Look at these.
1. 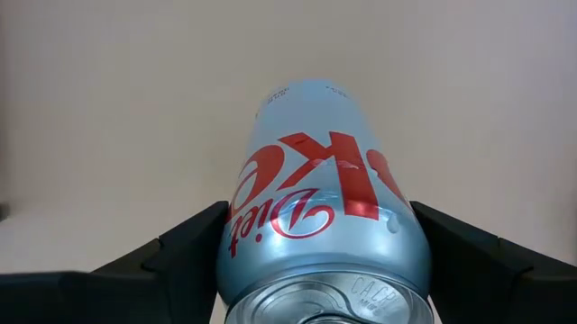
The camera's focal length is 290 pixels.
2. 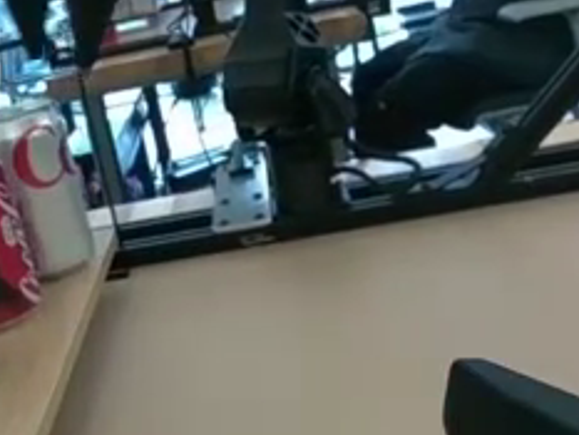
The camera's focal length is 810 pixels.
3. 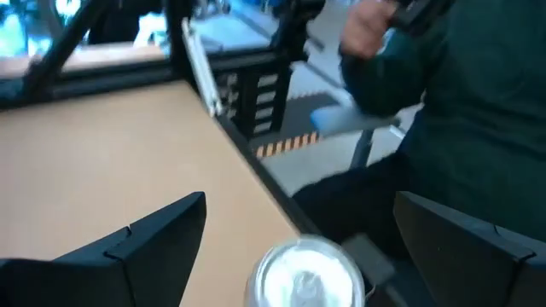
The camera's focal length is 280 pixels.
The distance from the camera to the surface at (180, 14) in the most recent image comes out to 45.5cm.
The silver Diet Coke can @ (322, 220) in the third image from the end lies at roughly 6.8cm from the camera.
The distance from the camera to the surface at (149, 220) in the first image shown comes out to 21.6cm.
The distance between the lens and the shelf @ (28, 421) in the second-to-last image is 39.7cm.
